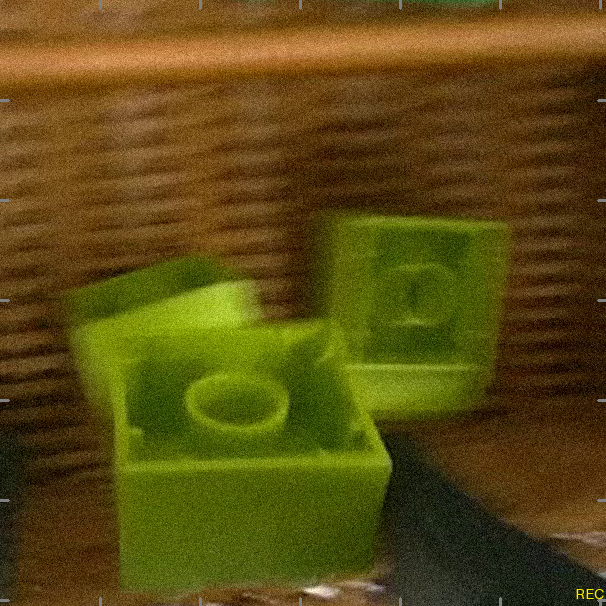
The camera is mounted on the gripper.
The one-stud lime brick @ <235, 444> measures 34 mm across.
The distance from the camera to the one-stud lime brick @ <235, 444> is 131 mm.
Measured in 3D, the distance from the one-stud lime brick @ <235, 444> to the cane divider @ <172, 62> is 62 mm.
